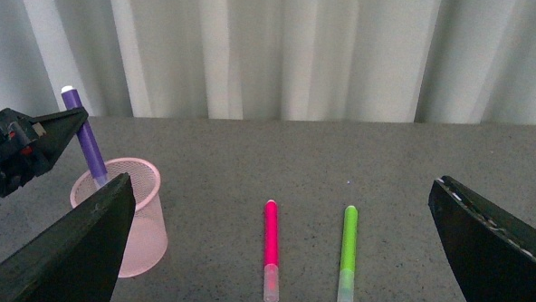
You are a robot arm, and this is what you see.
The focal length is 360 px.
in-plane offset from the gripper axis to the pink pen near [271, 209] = 0.9 inches to the right, 10.7 inches down
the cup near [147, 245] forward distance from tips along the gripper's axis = 6.8 inches
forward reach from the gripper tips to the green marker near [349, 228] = 8.6 inches
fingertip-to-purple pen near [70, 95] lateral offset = 6.9 inches to the left
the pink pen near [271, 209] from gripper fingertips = 14.6 inches
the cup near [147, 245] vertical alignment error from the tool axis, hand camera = 9.6 inches down
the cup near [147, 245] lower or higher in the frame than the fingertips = lower
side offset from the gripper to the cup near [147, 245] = 4.4 inches to the left
